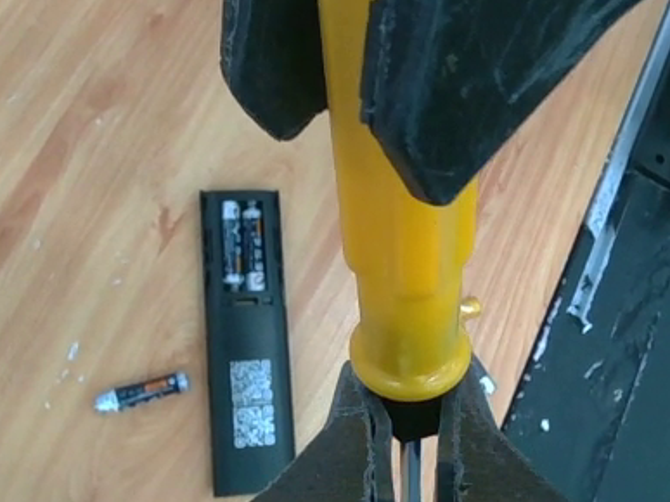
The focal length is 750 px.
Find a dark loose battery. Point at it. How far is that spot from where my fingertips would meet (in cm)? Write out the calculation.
Where the fingertips would meet: at (416, 375), depth ≈ 14.9 cm
Dark loose battery: at (142, 390), depth ≈ 34.9 cm
Forward = object depth − fingertip depth = 34.9 − 14.9 = 20.0 cm
Right of the fingertips ≈ -13.0 cm
Down from the fingertips ≈ 3.1 cm
Total distance = √(forward² + right² + down²) = √(20.0² + (-13.0)² + 3.1²) = 24.1 cm
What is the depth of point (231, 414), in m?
0.354
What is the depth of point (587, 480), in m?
0.412
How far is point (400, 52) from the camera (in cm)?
6.4
